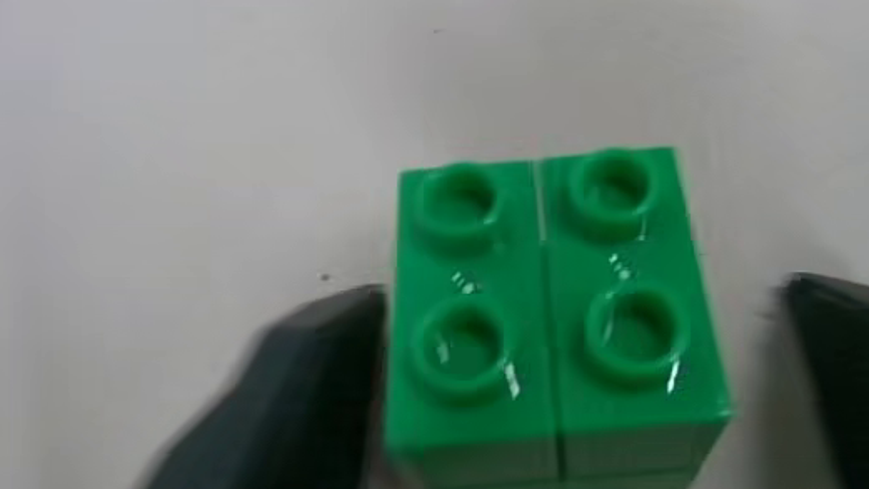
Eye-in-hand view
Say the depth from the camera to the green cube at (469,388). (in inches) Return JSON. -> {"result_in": 2.6}
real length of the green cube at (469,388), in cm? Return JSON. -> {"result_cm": 3.9}
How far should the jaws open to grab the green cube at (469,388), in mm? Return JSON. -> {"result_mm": 17}
